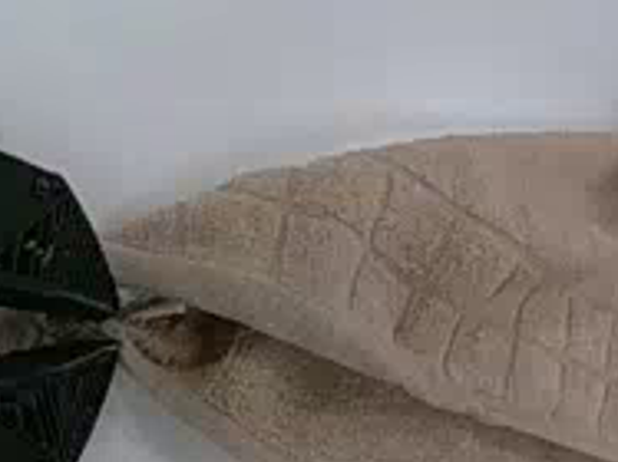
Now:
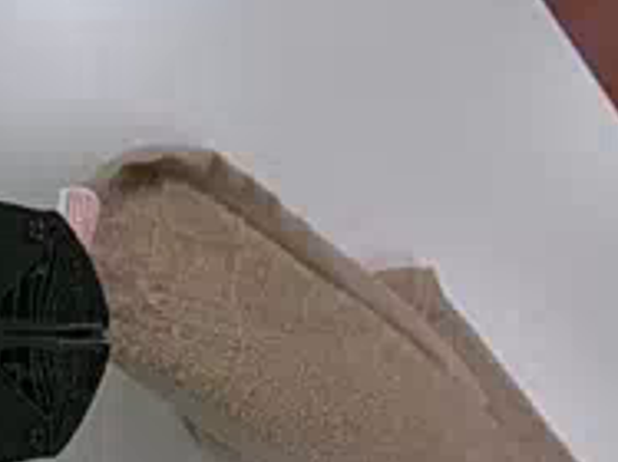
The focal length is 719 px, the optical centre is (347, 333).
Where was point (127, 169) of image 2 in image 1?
moved
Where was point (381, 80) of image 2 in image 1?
out of view
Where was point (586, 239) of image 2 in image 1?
out of view
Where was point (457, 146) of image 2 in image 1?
out of view
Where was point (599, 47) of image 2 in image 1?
out of view
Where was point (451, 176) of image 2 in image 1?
out of view
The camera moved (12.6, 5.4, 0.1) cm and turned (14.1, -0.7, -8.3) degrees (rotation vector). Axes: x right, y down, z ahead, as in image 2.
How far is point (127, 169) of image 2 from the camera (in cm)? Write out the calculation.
Same point in image 1: it moved, so can't triangulate
Estimated depth ~ 28.7 cm
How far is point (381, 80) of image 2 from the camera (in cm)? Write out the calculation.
Same point in image 1: out of view, so can't triangulate
Estimated depth ~ 38.6 cm
